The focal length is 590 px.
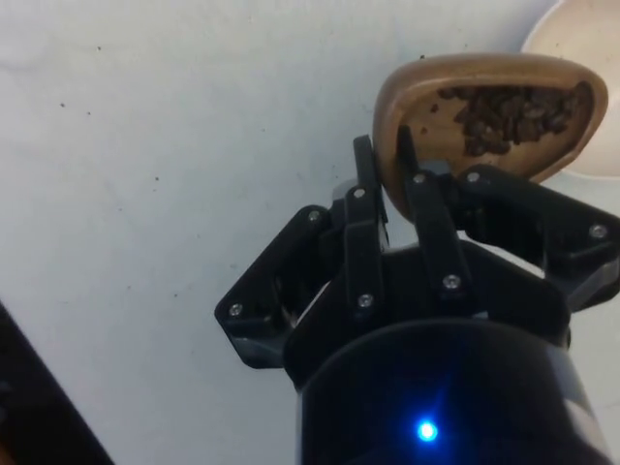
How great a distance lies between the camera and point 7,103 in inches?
18.29

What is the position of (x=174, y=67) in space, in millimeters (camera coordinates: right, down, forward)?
(-99, -126, 426)

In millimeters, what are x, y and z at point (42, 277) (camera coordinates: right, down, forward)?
(-251, 32, 552)

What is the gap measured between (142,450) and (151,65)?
0.43 metres

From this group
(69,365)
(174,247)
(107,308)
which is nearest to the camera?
(174,247)

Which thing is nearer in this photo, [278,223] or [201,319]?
[278,223]

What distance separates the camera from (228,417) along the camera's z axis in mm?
609

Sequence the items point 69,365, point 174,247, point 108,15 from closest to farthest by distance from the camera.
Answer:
point 108,15 < point 174,247 < point 69,365

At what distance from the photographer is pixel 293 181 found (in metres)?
0.46

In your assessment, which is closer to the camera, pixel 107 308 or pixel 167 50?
pixel 167 50

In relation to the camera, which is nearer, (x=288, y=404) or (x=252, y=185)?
(x=252, y=185)

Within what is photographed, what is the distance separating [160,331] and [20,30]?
11.08 inches

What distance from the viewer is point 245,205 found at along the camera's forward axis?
0.47 metres

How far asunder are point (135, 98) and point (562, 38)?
29.6 centimetres

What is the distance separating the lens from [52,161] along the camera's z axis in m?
0.48

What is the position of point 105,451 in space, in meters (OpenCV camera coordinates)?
(-0.235, 0.237, 0.674)

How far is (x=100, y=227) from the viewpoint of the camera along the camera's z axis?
51.2cm

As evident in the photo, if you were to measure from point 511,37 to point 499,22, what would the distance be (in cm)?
1.2

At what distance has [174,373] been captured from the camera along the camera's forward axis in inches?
23.21

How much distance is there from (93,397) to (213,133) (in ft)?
1.13

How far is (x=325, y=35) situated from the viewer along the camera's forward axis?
39.6cm

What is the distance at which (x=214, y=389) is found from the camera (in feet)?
1.94

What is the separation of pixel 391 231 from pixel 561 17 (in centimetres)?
18.9
